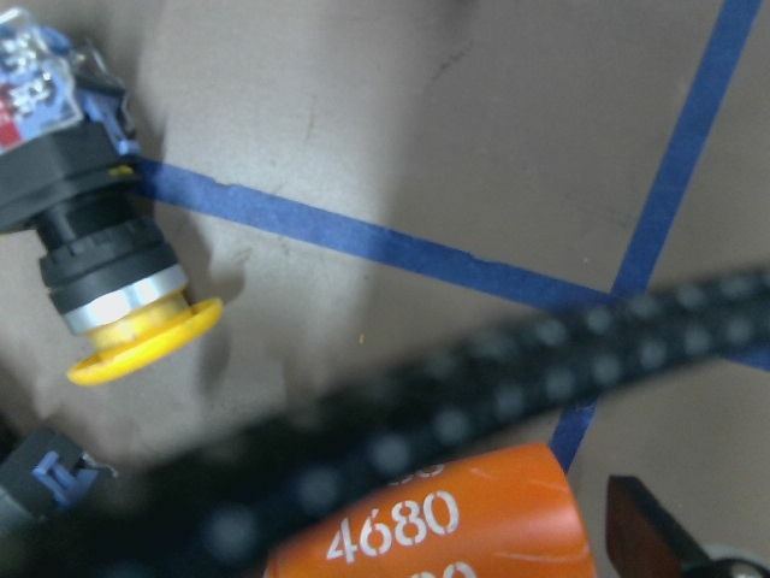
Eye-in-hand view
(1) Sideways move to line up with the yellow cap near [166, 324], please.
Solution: Just about 0.063 m left.
